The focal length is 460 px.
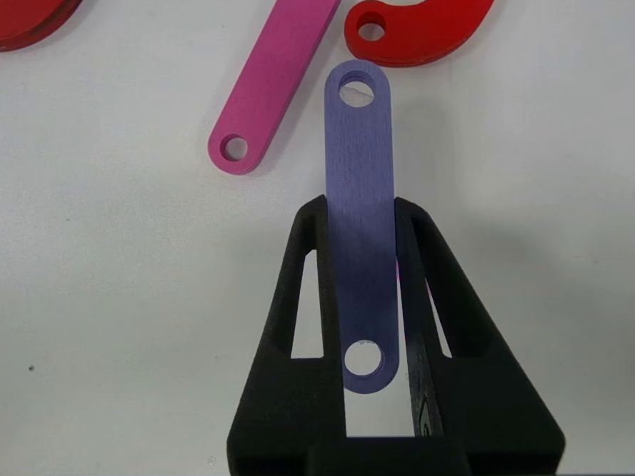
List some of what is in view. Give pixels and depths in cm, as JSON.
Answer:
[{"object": "pink strip", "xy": [281, 69], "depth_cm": 15.3}, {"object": "purple straight strip", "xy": [358, 155], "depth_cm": 11.9}]

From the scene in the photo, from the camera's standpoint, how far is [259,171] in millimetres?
160

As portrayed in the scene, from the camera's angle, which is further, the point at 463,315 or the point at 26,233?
the point at 26,233

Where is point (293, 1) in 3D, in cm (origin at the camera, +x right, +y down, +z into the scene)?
(-0.8, -8.0, 15.4)

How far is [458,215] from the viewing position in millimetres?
161

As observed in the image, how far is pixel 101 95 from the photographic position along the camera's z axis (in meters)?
0.160

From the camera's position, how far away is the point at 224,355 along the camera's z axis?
16.0cm

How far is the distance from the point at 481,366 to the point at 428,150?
0.327 ft

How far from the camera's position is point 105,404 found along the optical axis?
16.0 centimetres

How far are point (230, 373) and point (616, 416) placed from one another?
13.7cm

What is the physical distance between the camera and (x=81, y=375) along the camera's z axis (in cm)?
16.0

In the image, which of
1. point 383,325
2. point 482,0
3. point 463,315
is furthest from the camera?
point 482,0

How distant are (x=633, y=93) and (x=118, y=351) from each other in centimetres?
20.4

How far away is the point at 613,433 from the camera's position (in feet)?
0.530

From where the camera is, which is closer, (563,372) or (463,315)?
(463,315)

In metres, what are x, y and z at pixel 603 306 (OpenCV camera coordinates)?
(0.102, 0.024, 0.162)

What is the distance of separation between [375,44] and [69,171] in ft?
0.373

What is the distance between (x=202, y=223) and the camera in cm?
16.0
